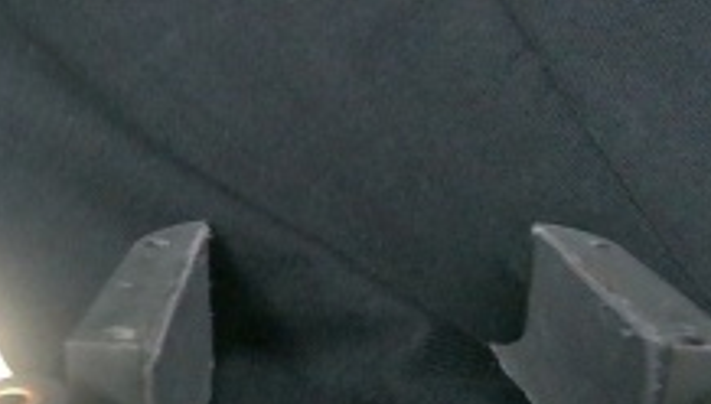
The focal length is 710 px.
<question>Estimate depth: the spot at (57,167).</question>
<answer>around 5.0 inches</answer>
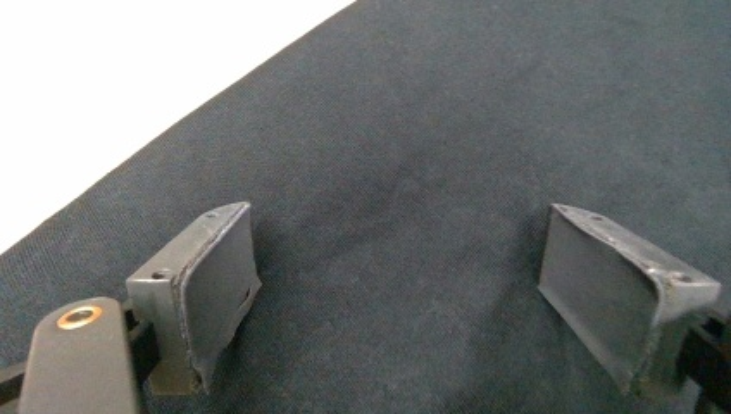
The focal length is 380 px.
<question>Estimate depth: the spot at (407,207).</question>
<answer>around 4.0 inches</answer>
